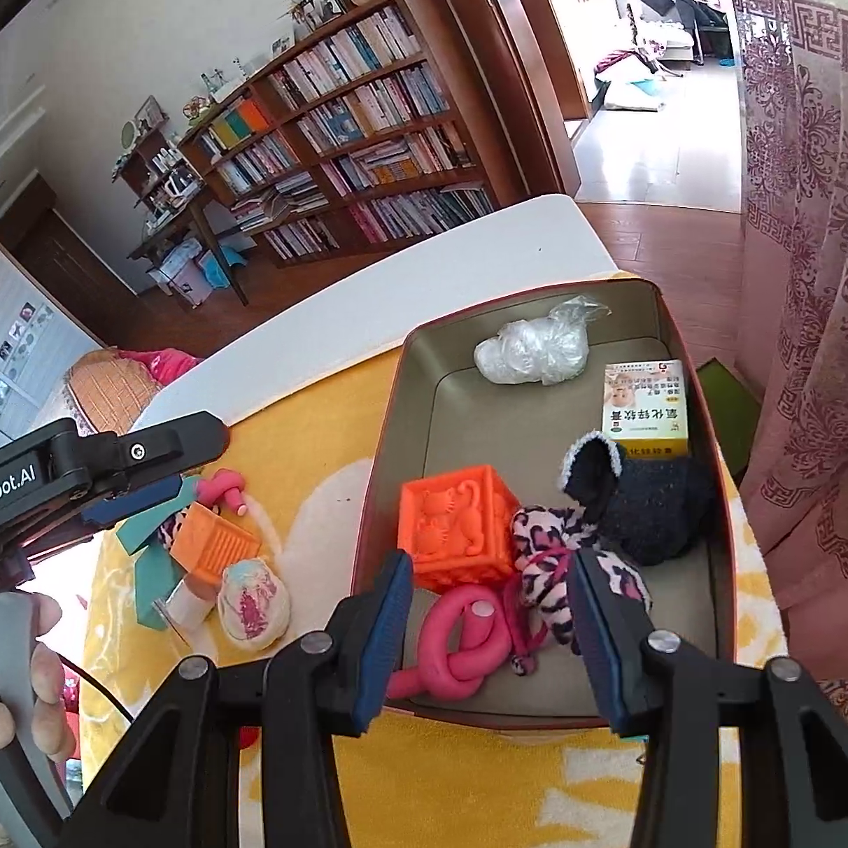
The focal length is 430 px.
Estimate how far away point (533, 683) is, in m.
0.200
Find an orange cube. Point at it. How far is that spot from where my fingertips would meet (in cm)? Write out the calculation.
Where the fingertips would meet: at (491, 567), depth ≈ 12.9 cm
Orange cube: at (455, 520), depth ≈ 21.0 cm
Ahead = object depth - fingertip depth = 21.0 - 12.9 = 8.1 cm
Right of the fingertips ≈ -1.7 cm
Down from the fingertips ≈ -0.2 cm
Distance = sqrt(ahead^2 + right^2 + down^2) = sqrt(8.1^2 + (-1.7)^2 + (-0.2)^2) = 8.3 cm
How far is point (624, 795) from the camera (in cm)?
15.3
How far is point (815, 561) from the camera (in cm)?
37.7
